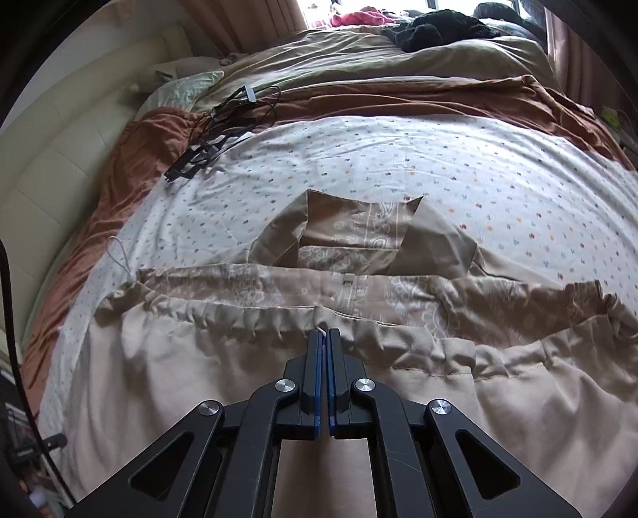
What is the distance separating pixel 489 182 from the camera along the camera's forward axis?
9.22 inches

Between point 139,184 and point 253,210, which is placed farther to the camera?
point 139,184

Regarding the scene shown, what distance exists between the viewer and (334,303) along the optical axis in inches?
6.93

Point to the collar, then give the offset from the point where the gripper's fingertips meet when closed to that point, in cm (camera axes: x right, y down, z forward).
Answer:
(359, 222), offset (3.5, -8.6, 10.1)

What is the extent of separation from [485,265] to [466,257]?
0.020 meters

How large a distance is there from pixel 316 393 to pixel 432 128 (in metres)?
0.410

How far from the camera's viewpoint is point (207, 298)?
0.700 feet

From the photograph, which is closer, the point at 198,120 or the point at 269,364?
the point at 269,364

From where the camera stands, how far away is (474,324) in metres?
0.146

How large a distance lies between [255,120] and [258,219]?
369 millimetres

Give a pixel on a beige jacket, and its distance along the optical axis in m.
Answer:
(191,370), 0.168 m

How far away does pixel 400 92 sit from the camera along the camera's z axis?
39.6 cm

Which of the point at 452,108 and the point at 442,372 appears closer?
the point at 442,372

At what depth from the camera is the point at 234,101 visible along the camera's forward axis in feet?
1.706

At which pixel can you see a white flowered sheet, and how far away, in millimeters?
(398,159), 289 millimeters

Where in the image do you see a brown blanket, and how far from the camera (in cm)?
[398, 99], 36.6 cm

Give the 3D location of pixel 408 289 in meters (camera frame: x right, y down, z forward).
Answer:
(0.062, 0.011, 0.169)

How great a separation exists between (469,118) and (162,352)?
21.59 inches

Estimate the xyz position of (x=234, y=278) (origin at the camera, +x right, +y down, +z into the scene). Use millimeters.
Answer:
(-77, 3, 209)

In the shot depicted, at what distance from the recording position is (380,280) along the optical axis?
0.590ft

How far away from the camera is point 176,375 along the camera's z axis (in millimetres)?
168
